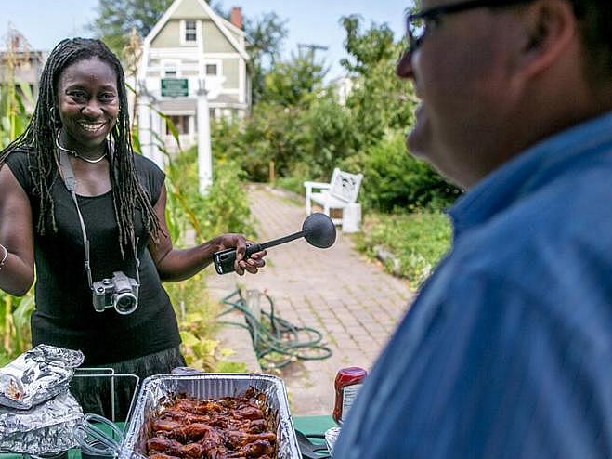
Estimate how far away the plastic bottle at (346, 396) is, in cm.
156.0
